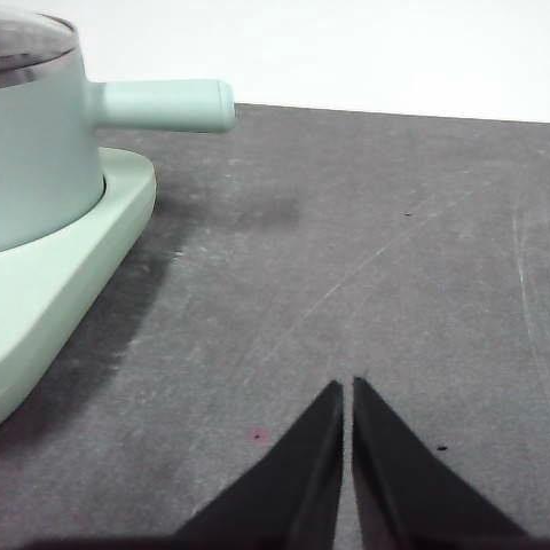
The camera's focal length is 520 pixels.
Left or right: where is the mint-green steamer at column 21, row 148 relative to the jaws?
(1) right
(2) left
2
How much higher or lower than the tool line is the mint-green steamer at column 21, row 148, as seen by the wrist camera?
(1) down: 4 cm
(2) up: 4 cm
2
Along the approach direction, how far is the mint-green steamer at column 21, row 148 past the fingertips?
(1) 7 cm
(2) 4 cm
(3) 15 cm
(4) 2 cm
3
